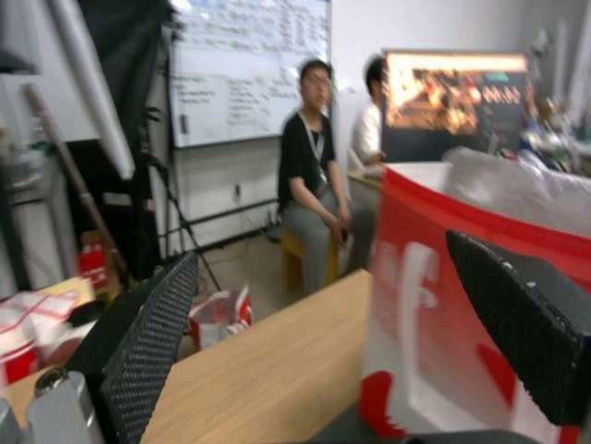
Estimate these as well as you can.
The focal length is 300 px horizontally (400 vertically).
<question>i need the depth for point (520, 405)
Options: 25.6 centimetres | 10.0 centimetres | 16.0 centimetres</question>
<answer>25.6 centimetres</answer>
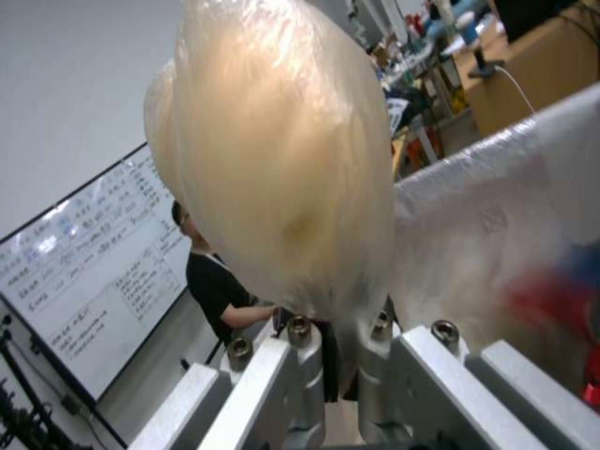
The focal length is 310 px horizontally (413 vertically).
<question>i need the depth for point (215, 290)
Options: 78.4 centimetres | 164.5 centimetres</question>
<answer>164.5 centimetres</answer>
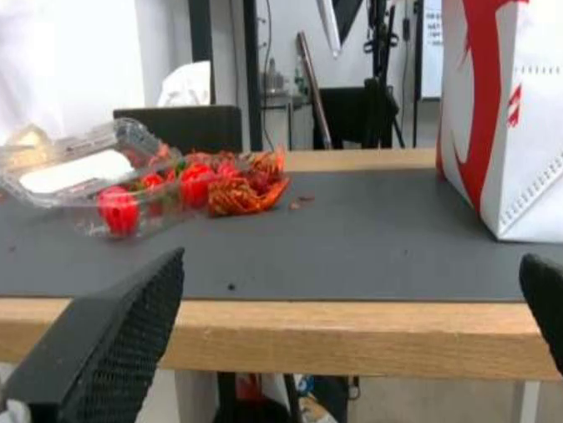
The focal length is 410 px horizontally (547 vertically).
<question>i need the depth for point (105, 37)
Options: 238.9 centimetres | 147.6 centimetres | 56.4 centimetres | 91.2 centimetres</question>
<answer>91.2 centimetres</answer>
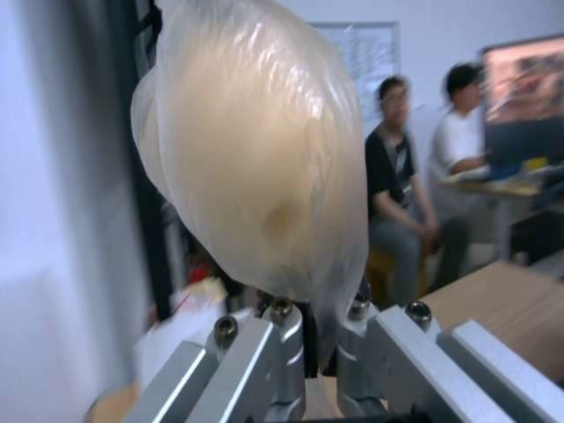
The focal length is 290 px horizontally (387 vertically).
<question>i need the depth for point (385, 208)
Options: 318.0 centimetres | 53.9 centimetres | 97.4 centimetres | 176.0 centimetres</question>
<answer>176.0 centimetres</answer>
